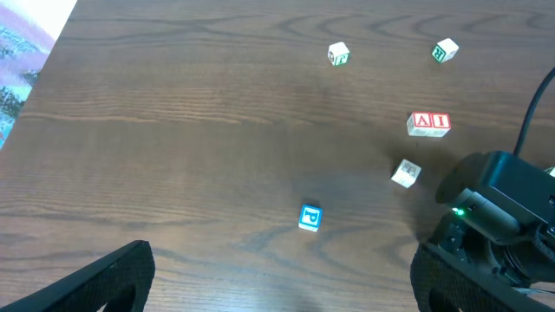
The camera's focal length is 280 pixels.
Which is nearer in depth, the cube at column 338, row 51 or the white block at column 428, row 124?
I'd say the white block.

